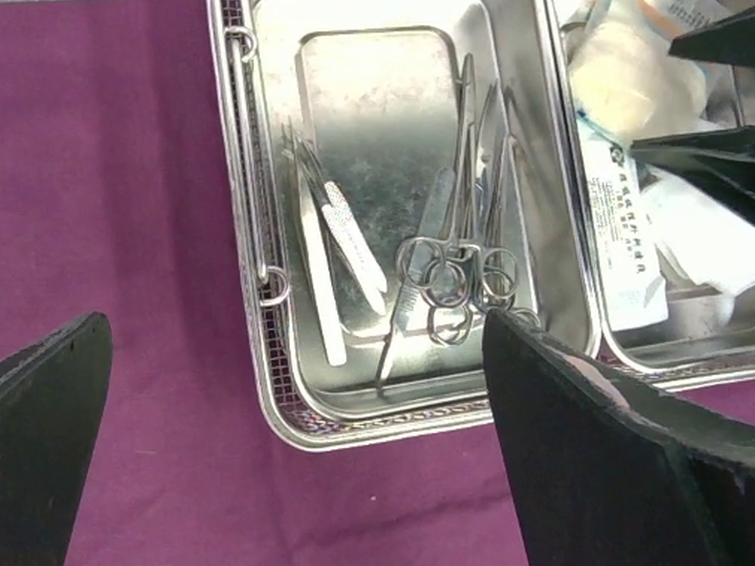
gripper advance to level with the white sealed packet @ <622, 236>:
156 millimeters
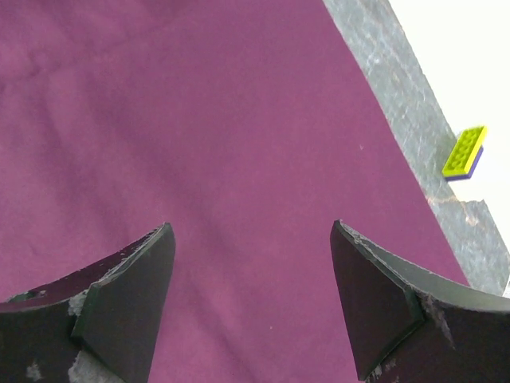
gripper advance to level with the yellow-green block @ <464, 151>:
266 millimeters
